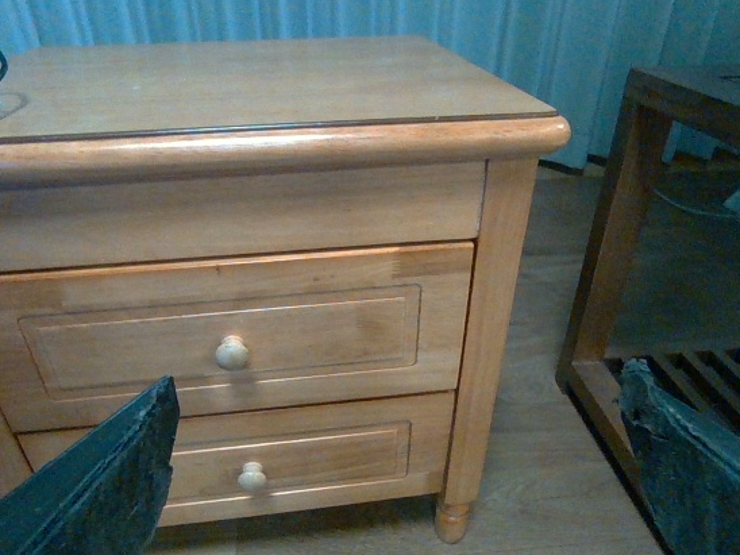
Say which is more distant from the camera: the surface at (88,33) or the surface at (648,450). The surface at (88,33)
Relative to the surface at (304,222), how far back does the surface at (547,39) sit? ~1108 millimeters
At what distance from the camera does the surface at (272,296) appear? ~394 millimeters
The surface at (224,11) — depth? ~1236 millimeters
